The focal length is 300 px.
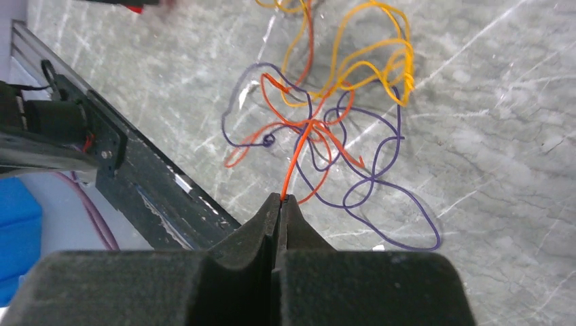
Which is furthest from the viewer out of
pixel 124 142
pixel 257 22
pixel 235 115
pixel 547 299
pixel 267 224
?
pixel 124 142

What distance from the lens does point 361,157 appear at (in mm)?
224

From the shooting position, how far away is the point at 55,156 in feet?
0.341

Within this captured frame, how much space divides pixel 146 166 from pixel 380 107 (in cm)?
30.0

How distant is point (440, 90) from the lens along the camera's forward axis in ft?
0.621

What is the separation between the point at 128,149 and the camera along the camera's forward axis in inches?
15.34

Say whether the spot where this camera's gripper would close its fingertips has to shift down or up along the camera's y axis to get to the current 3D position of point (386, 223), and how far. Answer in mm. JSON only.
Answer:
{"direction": "down", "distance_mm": 27}

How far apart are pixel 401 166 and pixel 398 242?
57 millimetres

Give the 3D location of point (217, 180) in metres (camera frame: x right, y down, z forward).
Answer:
(-0.079, 0.020, 0.309)

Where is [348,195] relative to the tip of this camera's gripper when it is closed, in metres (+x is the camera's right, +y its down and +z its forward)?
(0.050, 0.008, 0.084)

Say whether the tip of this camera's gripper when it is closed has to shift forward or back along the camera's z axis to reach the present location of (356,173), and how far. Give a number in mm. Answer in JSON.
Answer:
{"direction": "forward", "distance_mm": 78}

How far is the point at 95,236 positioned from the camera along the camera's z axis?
46.9 cm

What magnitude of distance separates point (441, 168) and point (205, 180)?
0.758ft

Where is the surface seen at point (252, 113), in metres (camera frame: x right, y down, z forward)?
(-0.038, -0.045, 0.273)

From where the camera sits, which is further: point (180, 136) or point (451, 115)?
point (180, 136)

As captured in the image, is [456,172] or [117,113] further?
[117,113]

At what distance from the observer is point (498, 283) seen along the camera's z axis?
18.6 centimetres

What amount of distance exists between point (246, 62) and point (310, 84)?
7.0 centimetres

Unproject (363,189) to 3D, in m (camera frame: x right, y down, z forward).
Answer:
(0.054, 0.022, 0.226)

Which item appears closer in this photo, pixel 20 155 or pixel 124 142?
pixel 20 155

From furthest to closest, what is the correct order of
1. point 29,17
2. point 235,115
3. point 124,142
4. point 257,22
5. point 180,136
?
point 29,17, point 124,142, point 180,136, point 235,115, point 257,22

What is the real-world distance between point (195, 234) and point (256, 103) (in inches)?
6.82

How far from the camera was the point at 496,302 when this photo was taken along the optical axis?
0.188 metres

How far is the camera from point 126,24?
35.9cm

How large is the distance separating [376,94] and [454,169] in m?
0.073

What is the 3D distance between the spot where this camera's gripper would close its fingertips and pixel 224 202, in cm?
17.4

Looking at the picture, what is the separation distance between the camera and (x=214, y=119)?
30.0 centimetres
